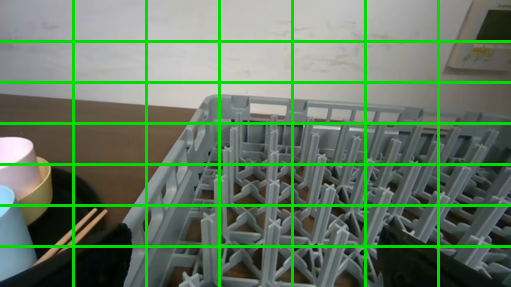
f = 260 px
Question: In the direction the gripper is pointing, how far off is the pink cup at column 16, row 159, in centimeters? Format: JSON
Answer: {"estimate_cm": 17.4}

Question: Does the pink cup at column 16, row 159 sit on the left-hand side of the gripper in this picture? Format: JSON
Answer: {"estimate": true}

